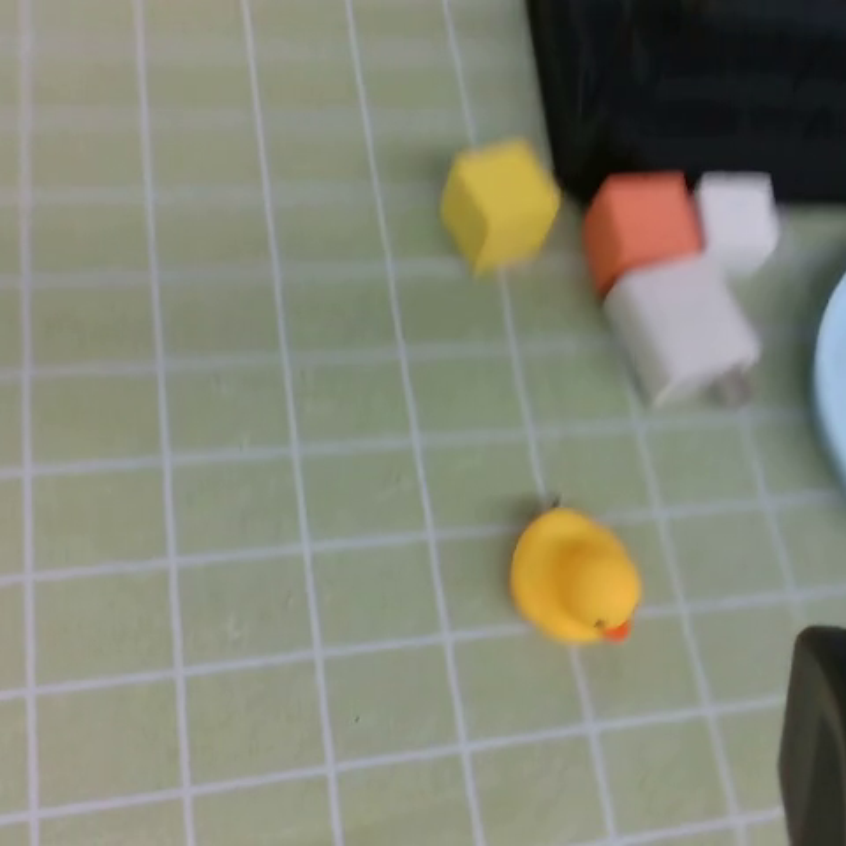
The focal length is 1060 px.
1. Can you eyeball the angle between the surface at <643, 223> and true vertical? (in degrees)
87 degrees
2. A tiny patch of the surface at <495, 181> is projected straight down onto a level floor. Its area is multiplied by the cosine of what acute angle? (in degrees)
2 degrees
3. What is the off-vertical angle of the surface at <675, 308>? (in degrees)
88 degrees
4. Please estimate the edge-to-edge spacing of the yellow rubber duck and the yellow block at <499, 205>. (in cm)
11.5 centimeters
